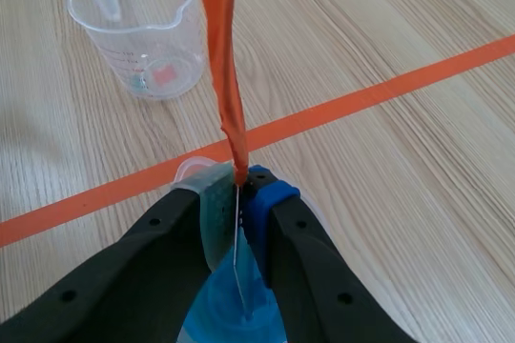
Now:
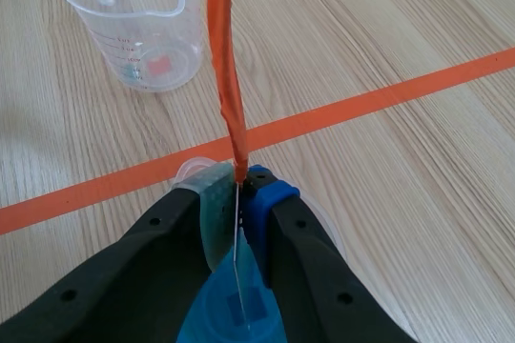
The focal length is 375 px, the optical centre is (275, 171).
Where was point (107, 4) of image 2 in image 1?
[114, 20]
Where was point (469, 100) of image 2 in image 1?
[464, 91]
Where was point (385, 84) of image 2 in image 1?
[380, 80]
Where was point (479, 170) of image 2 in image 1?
[474, 158]
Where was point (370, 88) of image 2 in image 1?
[365, 84]
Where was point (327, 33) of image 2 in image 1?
[323, 34]
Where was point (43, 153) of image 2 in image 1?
[61, 162]
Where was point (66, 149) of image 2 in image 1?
[81, 157]
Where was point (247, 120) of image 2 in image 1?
[248, 122]
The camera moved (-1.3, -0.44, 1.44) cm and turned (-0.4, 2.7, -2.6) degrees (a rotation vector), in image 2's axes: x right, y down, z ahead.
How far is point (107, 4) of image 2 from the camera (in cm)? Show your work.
In image 1: (114, 20)
Lens distortion: small
Corrected for the turn = (114, 20) rotated by (0.4, -2.7, 2.6) degrees = (99, 6)
Parallax in x = 99 - 107 = -8 px, too small to triangulate
Depth by eye: about 28.8 cm
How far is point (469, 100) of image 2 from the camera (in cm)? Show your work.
In image 1: (464, 91)
Lens distortion: small
Corrected for the turn = (464, 91) rotated by (0.4, -2.7, 2.6) degrees = (446, 98)
Parallax in x = 446 - 469 = -23 px
Pixels from centre = 446 - 275 = 171 px
Depth = (focal length * move right - pixels from centre * move ahead) / parallax = (375 * (-1.3) - 171 * 1.44) / (-23) = (-487.5 - 246.24) / (-23) = -733.74 / (-23) = 31.9 cm
